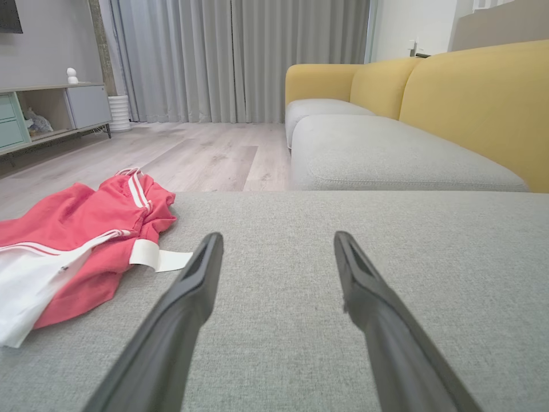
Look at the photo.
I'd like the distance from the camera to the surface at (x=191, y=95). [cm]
The depth of the surface at (x=191, y=95) is 360.0 centimeters.
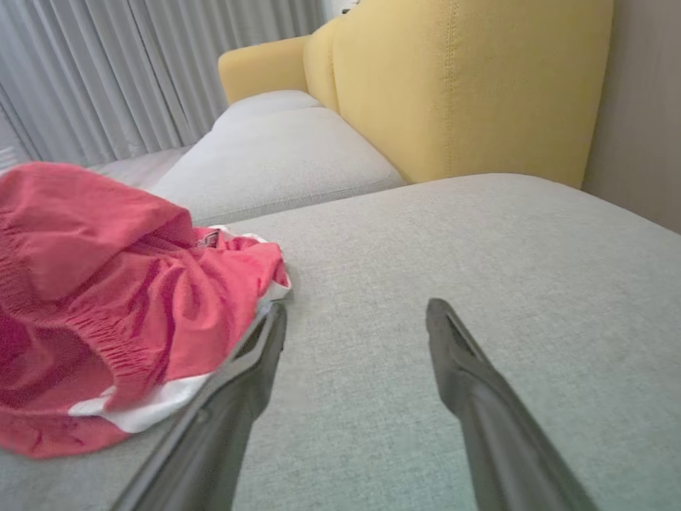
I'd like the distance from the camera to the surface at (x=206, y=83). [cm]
The depth of the surface at (x=206, y=83) is 334.6 centimeters.
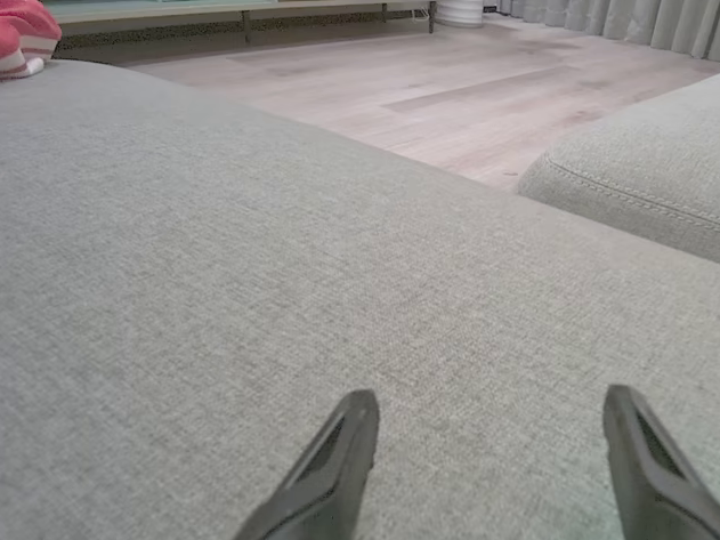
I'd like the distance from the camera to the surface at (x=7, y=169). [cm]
The depth of the surface at (x=7, y=169) is 26.3 centimeters.
